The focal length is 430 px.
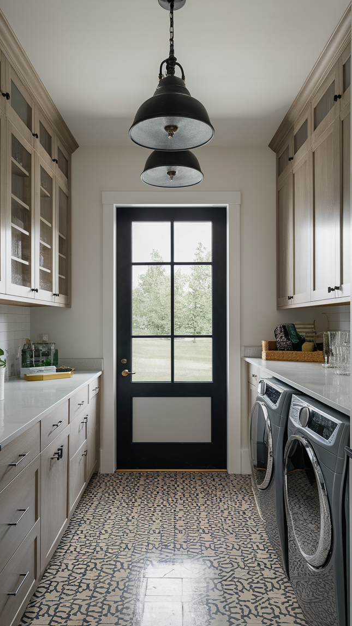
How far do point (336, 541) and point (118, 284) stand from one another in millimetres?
2642

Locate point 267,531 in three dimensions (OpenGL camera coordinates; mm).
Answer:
(514, -1233, -2410)

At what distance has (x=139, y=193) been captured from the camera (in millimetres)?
3472

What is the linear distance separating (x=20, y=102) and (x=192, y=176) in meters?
1.04

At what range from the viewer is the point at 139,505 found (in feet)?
9.41

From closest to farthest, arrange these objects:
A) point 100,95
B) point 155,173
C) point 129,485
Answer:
1. point 155,173
2. point 100,95
3. point 129,485

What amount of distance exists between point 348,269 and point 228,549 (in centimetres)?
162

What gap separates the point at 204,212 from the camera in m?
3.62

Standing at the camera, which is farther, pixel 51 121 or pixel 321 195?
pixel 51 121

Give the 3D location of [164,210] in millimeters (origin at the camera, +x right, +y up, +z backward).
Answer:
(-97, 865, -3602)

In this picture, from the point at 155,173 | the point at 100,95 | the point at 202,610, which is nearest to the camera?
the point at 202,610

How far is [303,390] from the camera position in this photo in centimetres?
192

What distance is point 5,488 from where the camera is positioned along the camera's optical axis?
58.2 inches

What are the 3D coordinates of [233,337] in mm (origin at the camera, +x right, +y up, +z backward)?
(472, -203, -3487)

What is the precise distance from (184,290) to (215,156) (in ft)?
3.71

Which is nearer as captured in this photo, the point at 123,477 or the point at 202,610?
the point at 202,610

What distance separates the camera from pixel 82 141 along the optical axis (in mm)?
3431

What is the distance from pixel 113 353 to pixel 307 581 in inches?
87.3

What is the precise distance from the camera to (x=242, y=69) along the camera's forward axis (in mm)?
2447

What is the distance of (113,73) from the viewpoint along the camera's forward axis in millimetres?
2470

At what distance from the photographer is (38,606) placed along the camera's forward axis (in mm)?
1837

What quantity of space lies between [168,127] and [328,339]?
1.55 metres

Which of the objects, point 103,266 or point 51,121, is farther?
point 103,266
